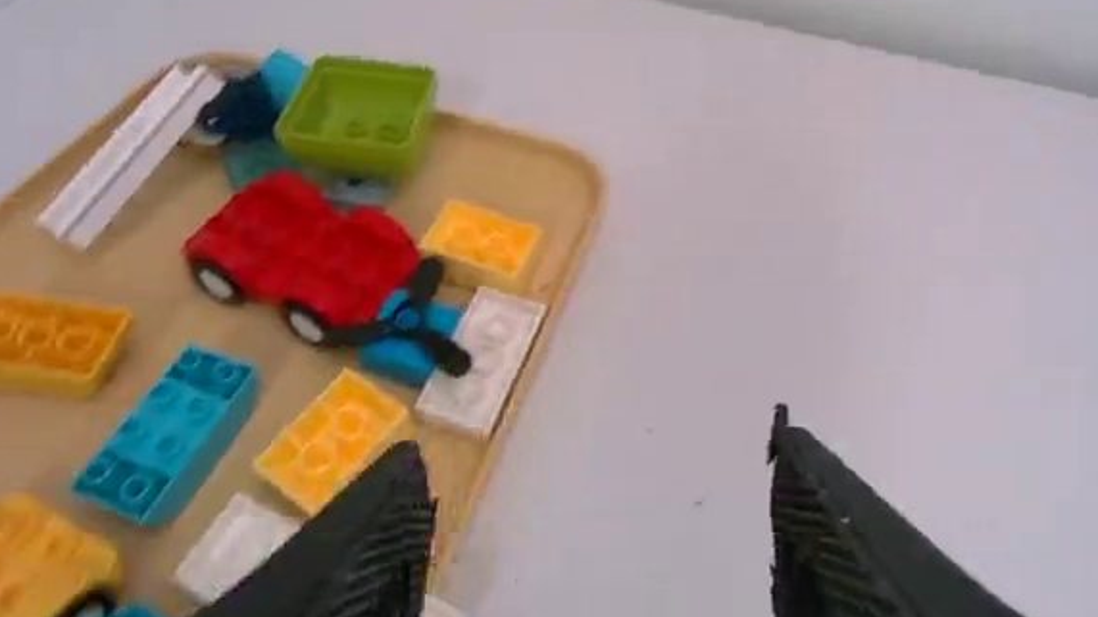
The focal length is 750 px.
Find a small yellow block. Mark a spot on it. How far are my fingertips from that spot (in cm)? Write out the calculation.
Where the fingertips would meet: pixel (599, 474), depth ~ 9.5 cm
Small yellow block: pixel (479, 241), depth ~ 34.3 cm
Ahead = object depth - fingertip depth = 34.3 - 9.5 = 24.8 cm
Right of the fingertips ~ -5.3 cm
Down from the fingertips ~ -1.6 cm
Straight-line distance = sqrt(ahead**2 + right**2 + down**2) = sqrt(24.8**2 + (-5.3)**2 + (-1.6)**2) = 25.4 cm
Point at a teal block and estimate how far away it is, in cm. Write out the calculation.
Location: (168, 435)
Edge pixels: (137, 406), (211, 470)
Span in the image = sqrt((211 - 137)**2 + (470 - 406)**2) = 98 px
Physical span ~ 3.7 cm
Depth = focal length * physical span / span in the image = 750 * 3.7 / 98 = 28.3 cm
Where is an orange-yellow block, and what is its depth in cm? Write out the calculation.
Location: (47, 341)
Edge pixels: (36, 393), (50, 298)
Span in the image = sqrt((50 - 36)**2 + (393 - 298)**2) = 96 px
Physical span ~ 3.8 cm
Depth = focal length * physical span / span in the image = 750 * 3.8 / 96 = 29.7 cm
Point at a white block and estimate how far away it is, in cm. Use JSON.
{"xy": [479, 360], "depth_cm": 31.3}
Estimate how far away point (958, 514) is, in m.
0.299
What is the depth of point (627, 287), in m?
0.363
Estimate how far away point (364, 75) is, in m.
0.390
